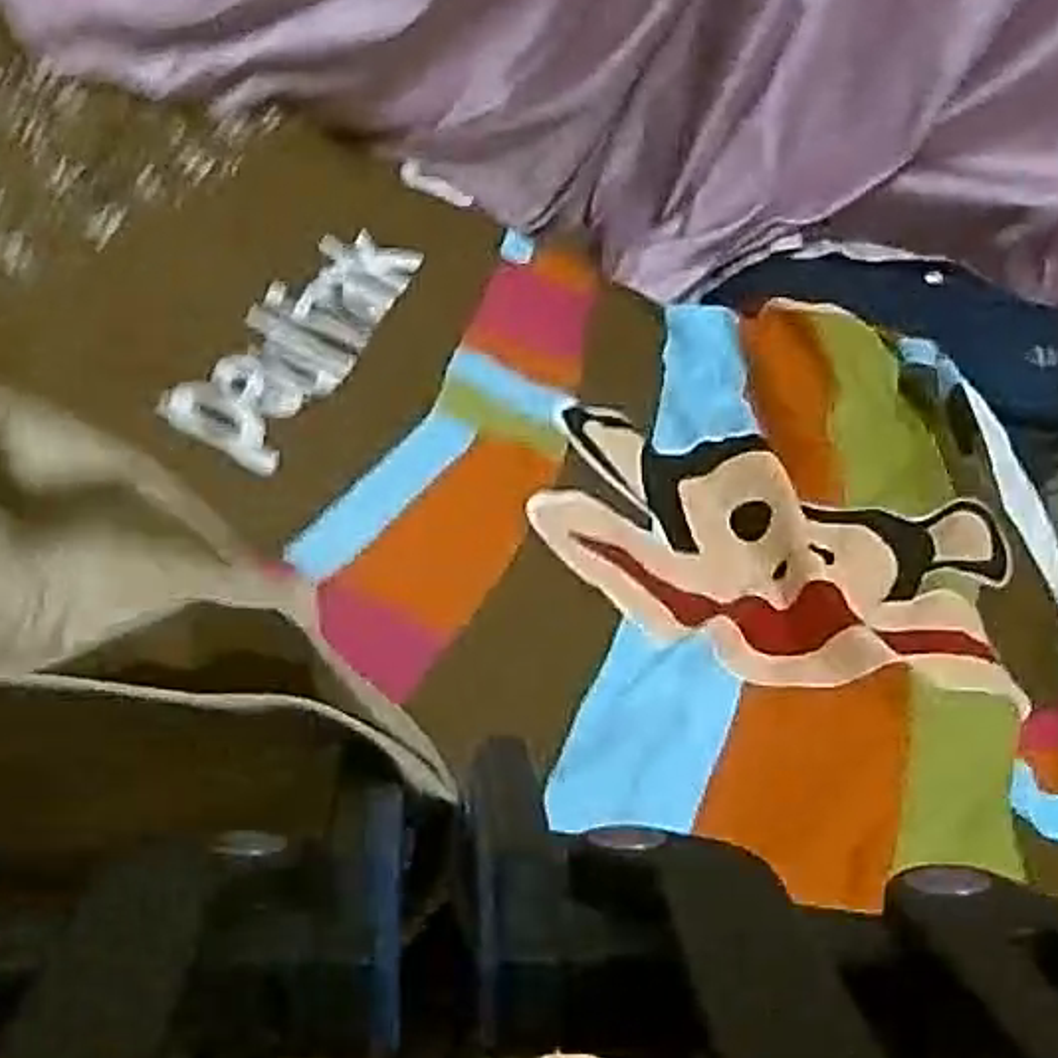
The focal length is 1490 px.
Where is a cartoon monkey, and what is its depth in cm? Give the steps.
Location: (702, 543)
Edge pixels: (537, 495), (986, 628)
Size in pixels = √((986 - 537)² + (628 - 495)²) = 468 px
True size ≈ 27.9 cm
Distance from the camera = focal length × true size / size in pixels = 1490 × 27.9 / 468 = 88.8 cm
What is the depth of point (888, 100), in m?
1.492
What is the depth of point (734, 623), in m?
0.834
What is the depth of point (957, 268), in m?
1.567
